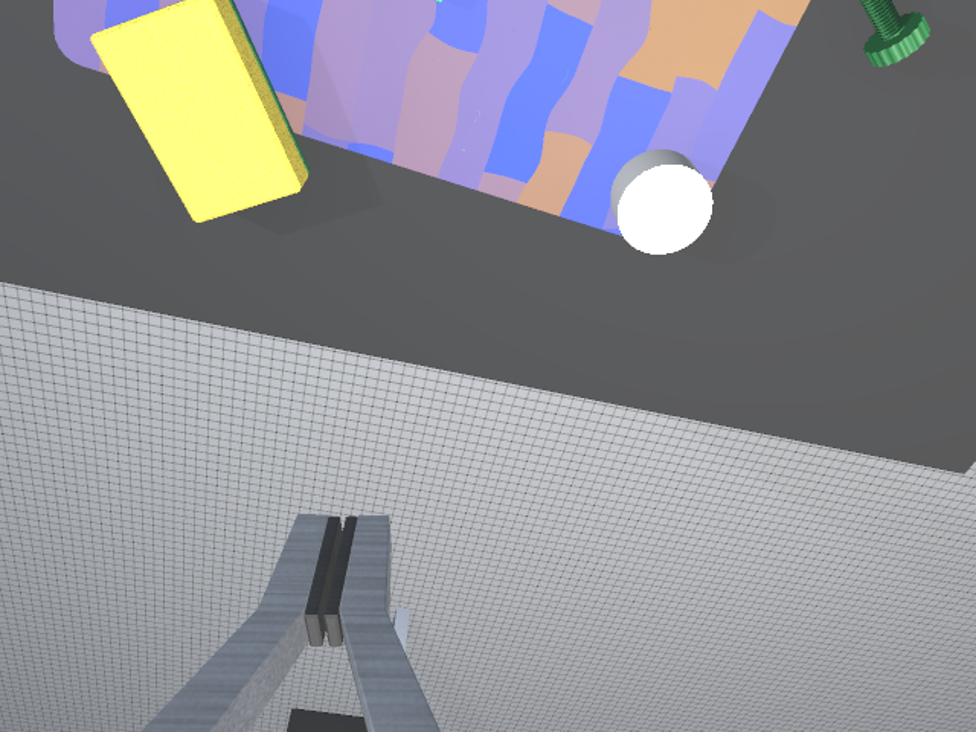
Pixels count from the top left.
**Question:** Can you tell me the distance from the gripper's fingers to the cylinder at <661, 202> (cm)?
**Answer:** 31.1 cm

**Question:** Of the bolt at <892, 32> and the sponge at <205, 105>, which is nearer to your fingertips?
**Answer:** The sponge

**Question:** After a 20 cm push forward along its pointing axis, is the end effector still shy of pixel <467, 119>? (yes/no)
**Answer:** Yes

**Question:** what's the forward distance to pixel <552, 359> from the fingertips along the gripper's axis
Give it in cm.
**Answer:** 30.8 cm

